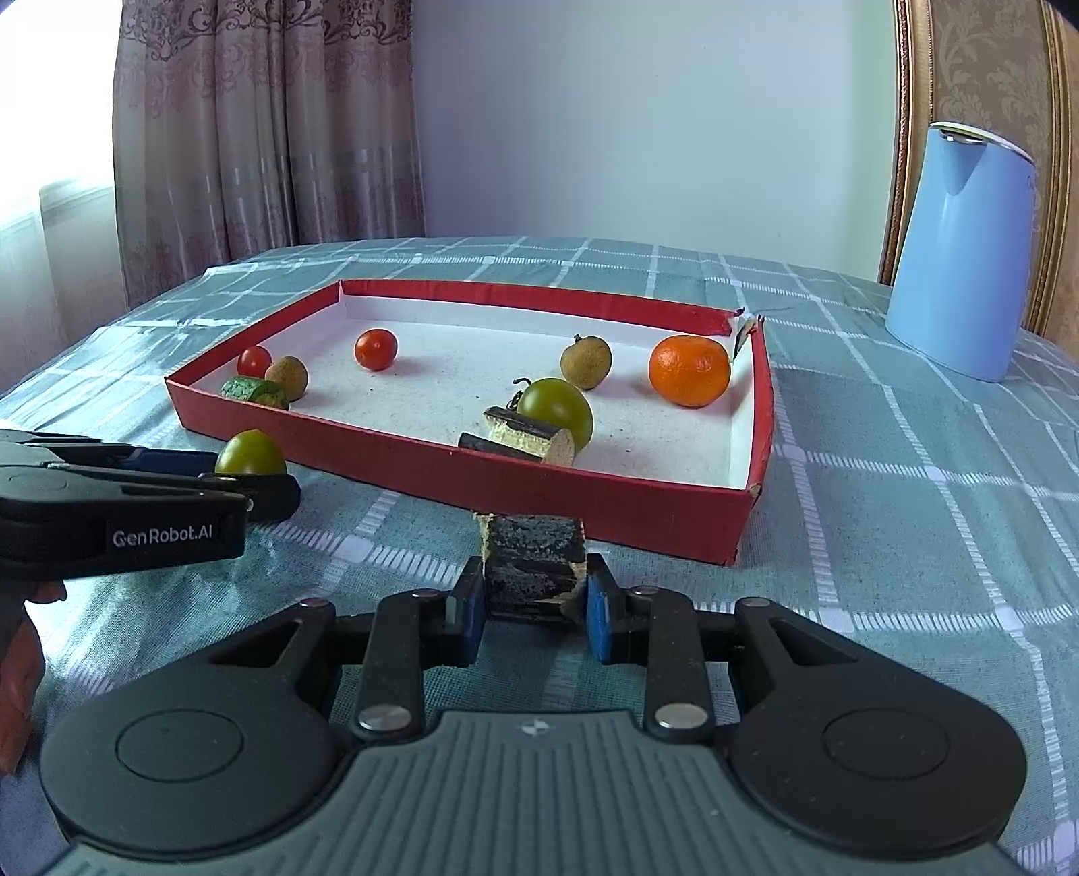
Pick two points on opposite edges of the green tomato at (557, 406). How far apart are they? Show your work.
Real size ≈ 3.4 cm
Edge pixels: (528, 386), (592, 431)
Apparent size = sqrt((592 - 528)^2 + (431 - 386)^2) = 78 px
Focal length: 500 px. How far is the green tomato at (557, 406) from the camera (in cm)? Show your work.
Depth = focal length * real size / apparent size = 500 * 3.4 / 78 = 21.8 cm
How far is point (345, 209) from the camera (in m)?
1.187
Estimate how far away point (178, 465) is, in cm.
17.7
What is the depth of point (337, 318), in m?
0.385
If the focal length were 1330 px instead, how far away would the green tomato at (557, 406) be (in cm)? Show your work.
Depth = focal length * real size / apparent size = 1330 * 3.4 / 78 = 58.0 cm
